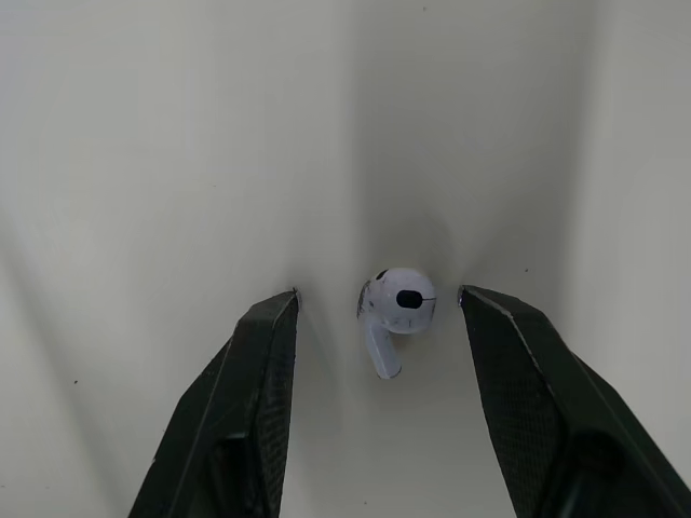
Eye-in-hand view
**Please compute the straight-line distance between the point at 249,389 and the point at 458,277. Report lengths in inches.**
2.3 inches

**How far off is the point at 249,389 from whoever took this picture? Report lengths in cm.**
6.5 centimetres or so.

